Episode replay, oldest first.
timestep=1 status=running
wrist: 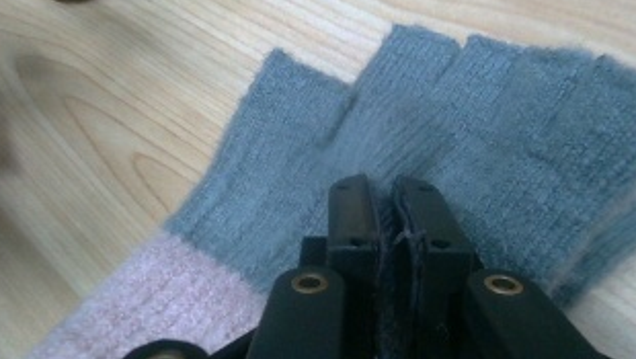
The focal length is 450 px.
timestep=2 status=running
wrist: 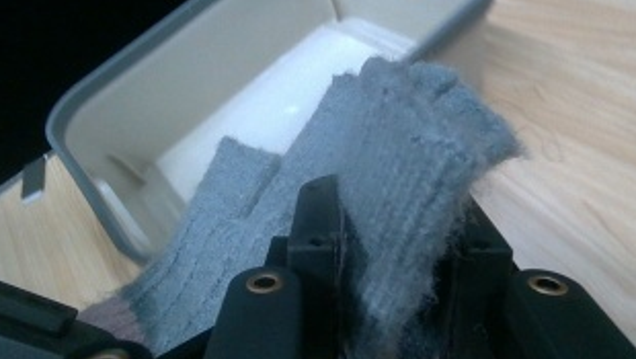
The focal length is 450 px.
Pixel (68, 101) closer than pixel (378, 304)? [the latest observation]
no
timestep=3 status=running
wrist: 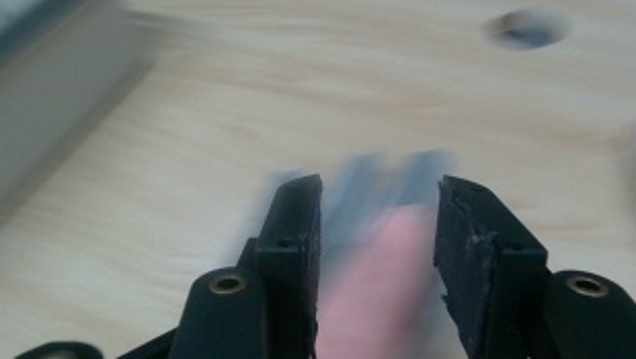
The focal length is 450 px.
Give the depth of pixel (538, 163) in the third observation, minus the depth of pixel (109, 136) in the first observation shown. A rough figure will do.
8 centimetres
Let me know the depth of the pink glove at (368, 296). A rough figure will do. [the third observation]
about 17 centimetres
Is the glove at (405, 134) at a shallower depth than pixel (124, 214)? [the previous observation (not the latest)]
yes
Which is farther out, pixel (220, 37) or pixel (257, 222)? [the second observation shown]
pixel (220, 37)
